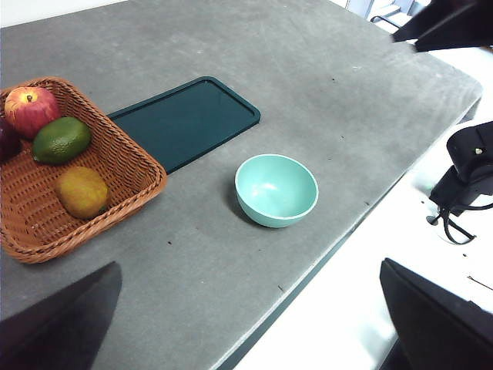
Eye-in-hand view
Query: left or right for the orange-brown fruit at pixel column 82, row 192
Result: left
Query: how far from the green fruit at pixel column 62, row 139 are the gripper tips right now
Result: 45.0 cm
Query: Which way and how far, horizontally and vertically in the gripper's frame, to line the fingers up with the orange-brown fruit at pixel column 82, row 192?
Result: 20.9 cm to the left, then 8.7 cm down
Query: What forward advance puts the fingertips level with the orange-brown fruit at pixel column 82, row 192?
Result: 29.5 cm
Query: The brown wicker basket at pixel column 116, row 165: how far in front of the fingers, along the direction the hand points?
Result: 37.6 cm
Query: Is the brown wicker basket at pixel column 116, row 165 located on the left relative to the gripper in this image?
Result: yep
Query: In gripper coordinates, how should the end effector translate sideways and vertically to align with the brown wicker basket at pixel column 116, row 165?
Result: 19.5 cm to the left, then 7.8 cm down
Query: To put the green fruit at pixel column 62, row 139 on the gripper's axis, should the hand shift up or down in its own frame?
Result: down
